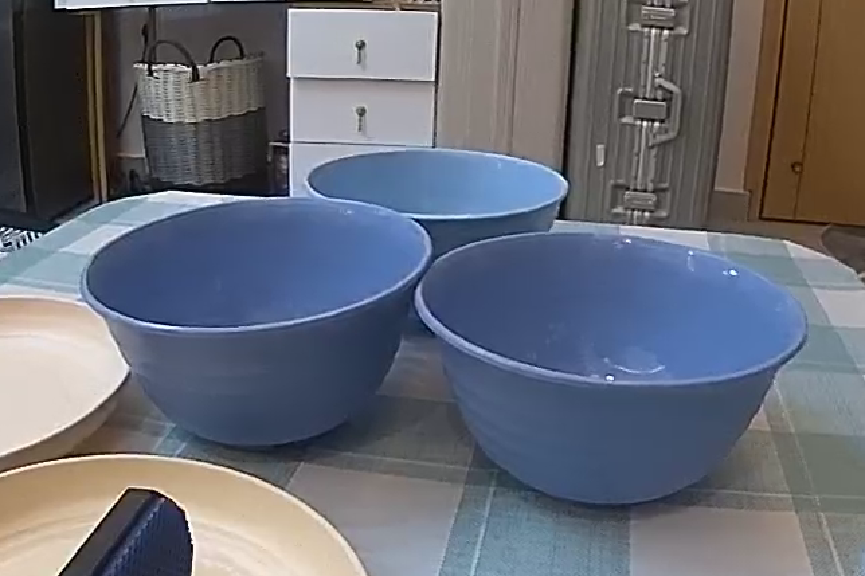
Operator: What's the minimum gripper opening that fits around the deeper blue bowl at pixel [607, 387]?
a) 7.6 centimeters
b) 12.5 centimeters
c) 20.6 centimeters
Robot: b) 12.5 centimeters
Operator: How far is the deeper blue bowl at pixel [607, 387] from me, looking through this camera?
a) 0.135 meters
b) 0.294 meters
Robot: b) 0.294 meters
